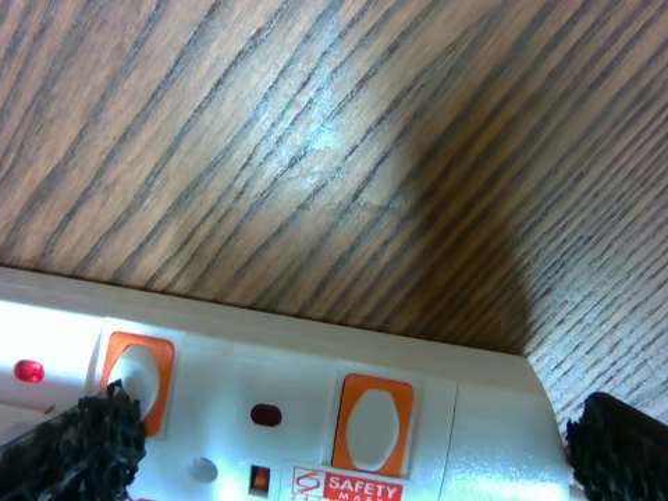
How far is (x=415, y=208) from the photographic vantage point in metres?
0.107

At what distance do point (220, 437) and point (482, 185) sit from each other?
3.22 inches

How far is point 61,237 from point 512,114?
116 millimetres

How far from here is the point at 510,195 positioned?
10.3cm

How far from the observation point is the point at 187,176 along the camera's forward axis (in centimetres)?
11.2

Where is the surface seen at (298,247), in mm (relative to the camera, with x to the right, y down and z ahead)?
(-9, -1, 113)

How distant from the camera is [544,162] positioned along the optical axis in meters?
0.099

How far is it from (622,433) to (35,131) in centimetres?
14.4

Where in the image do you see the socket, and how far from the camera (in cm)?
(479, 405), 9.7 cm

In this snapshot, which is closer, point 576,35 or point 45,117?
point 576,35

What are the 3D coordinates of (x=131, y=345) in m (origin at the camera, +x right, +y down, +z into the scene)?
(-0.045, 0.021, 0.104)

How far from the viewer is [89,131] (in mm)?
112

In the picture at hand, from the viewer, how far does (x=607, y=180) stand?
0.099m

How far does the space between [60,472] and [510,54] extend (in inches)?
4.49

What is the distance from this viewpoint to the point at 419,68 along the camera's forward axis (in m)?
0.098

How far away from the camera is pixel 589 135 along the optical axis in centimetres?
9.7

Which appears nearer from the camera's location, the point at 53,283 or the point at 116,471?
the point at 116,471
